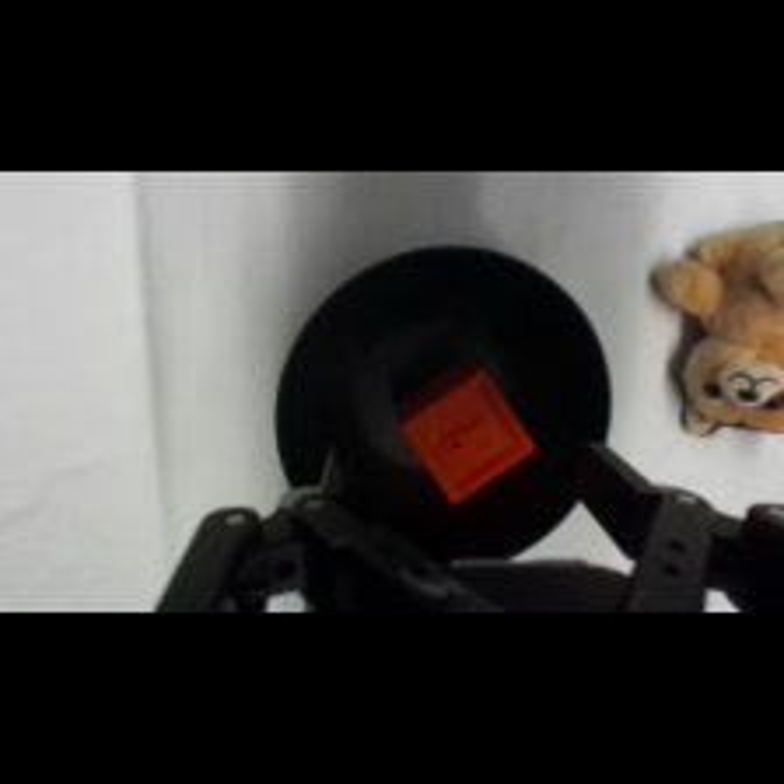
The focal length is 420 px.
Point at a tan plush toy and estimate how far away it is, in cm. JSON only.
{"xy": [733, 285], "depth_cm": 24.5}
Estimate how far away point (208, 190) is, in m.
0.243
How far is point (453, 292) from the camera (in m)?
0.242
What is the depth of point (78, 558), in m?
0.279
